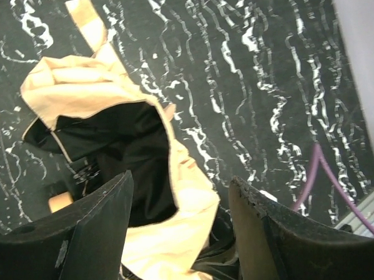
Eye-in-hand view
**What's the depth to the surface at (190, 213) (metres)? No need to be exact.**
~0.31 m

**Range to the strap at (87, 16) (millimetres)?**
~342 mm

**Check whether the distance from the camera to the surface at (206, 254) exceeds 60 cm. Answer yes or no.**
no

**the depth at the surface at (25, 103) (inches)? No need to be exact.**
~12 in

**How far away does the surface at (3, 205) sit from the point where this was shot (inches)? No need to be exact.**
~12 in

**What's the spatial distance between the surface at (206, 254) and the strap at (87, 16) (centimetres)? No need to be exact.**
~37 cm

